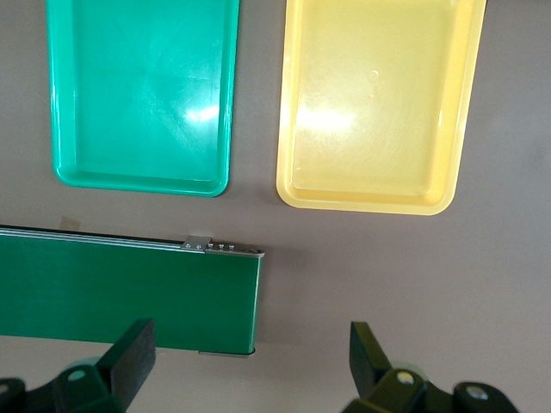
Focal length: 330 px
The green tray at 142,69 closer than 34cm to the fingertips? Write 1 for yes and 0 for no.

0

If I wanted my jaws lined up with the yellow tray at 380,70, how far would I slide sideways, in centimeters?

Right by 16.3cm.

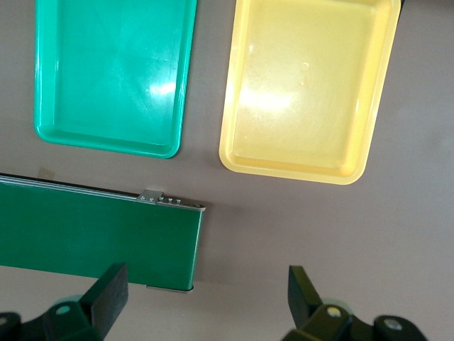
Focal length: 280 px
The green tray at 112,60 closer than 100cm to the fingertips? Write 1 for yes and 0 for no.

1

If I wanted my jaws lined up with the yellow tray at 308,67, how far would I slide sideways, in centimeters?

Right by 15.4cm.

